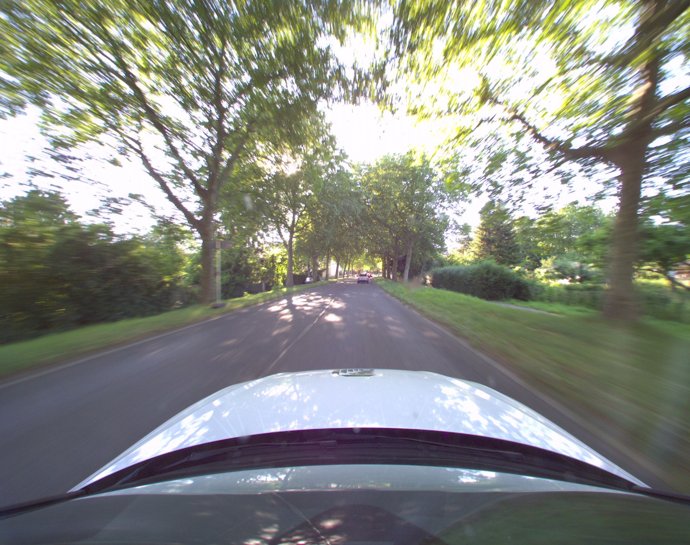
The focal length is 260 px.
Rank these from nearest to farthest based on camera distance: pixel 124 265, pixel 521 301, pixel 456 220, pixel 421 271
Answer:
pixel 124 265 < pixel 521 301 < pixel 456 220 < pixel 421 271

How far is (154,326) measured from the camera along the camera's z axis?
23.1ft

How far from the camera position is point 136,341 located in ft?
19.5

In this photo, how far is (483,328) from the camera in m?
5.99

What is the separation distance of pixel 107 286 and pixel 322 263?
5383 cm

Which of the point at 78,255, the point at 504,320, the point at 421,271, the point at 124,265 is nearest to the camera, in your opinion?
the point at 504,320

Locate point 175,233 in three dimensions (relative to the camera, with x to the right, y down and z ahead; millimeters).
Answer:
(-9526, -2013, 14058)

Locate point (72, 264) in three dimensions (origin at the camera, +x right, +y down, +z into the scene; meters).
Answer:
(-11.40, -0.26, 10.61)

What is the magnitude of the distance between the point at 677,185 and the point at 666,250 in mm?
6402

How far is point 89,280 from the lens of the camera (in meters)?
11.7

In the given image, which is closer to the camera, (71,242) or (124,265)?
(71,242)

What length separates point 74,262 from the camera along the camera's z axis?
413 inches

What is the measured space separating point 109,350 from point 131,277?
11.3 metres

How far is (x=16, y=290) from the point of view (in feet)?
32.2

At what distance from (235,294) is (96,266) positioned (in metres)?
15.4

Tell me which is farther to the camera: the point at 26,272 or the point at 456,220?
the point at 456,220

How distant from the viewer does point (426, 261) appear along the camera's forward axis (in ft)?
173

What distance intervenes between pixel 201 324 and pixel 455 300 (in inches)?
394

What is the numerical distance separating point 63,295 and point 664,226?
30.8 m

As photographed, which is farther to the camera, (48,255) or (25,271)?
(25,271)

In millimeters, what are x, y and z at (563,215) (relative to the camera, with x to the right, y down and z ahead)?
(8355, -2162, 10107)

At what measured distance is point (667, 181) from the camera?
9.99m

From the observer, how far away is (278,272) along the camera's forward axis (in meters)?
44.1
